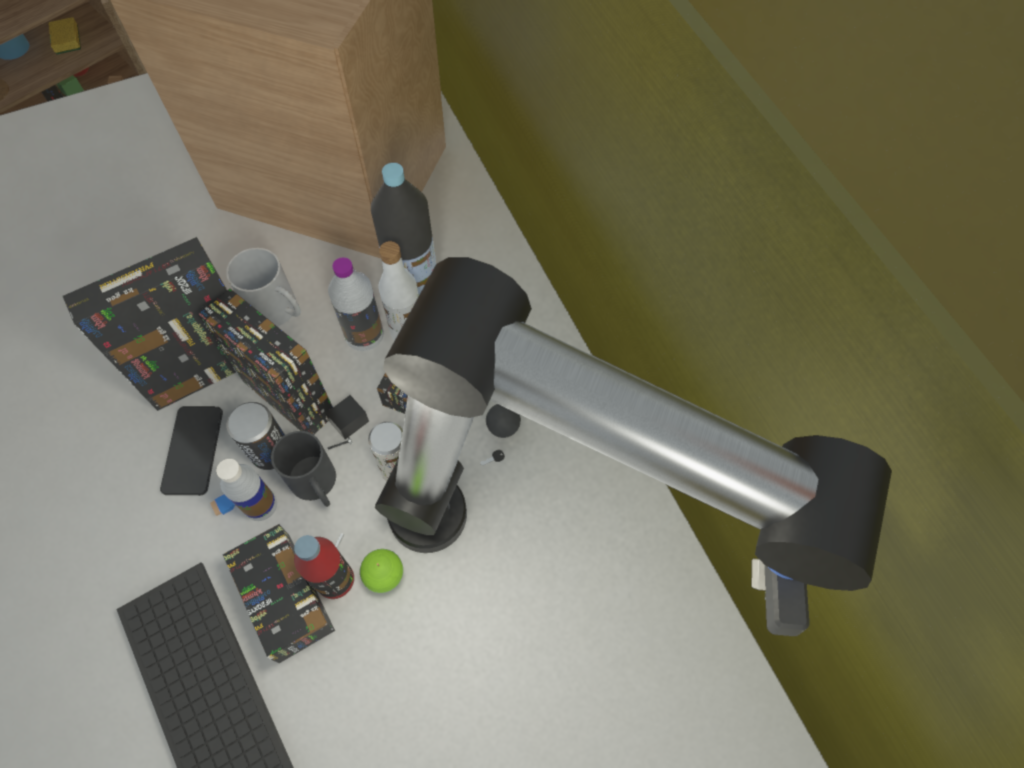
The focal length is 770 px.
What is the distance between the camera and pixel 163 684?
106.7 centimetres

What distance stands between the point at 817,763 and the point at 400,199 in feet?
3.21

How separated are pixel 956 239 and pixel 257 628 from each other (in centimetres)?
238.9

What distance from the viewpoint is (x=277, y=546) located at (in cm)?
110.9

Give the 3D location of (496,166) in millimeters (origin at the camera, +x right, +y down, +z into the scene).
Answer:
(-35, -497, 1762)

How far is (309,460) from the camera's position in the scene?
123.1cm

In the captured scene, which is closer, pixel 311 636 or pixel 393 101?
pixel 311 636

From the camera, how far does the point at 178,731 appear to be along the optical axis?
1.04 metres

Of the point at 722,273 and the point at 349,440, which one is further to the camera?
the point at 349,440

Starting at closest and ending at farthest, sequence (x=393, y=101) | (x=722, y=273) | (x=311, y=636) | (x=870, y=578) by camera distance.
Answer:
1. (x=870, y=578)
2. (x=722, y=273)
3. (x=311, y=636)
4. (x=393, y=101)

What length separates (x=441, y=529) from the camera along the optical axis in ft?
3.77

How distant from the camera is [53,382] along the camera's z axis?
129.6 centimetres

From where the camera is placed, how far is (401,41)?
46.73 inches

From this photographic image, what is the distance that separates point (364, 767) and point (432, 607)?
0.741 feet

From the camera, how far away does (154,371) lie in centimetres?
119.0

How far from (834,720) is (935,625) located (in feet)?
1.38

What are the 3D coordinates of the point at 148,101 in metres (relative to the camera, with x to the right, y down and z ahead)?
(-0.751, -0.583, 1.591)
